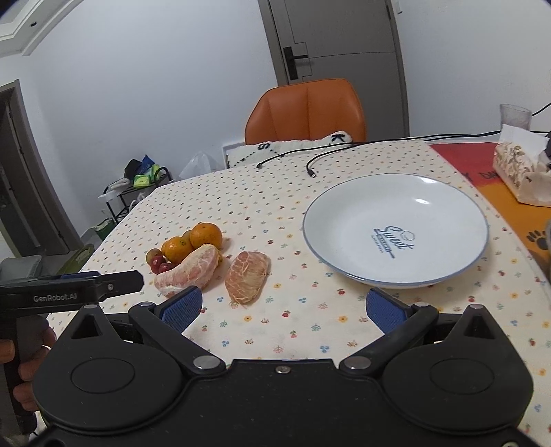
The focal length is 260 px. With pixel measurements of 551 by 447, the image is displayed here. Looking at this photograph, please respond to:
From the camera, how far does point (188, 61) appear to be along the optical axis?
4.690 feet

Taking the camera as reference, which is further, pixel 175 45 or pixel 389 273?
pixel 175 45

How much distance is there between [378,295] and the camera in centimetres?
11.6

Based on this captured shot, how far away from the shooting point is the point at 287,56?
4.606ft

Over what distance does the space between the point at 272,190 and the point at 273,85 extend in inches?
54.93

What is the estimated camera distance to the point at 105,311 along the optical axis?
0.886 ft

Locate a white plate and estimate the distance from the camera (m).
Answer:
(396,237), 0.272 m

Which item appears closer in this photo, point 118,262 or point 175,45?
point 118,262

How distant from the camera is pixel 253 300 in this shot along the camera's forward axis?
9.83 inches

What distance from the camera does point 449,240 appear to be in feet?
0.778

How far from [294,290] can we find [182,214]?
0.307 m

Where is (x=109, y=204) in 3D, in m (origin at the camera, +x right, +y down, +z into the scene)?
(-1.515, -0.200, 1.865)

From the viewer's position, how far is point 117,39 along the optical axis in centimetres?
126.5

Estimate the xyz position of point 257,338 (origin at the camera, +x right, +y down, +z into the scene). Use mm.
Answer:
(-22, 97, 211)

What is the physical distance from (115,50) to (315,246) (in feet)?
7.267

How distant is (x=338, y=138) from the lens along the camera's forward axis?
31.22 inches

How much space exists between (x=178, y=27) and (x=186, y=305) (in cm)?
197.4

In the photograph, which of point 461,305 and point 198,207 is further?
point 198,207
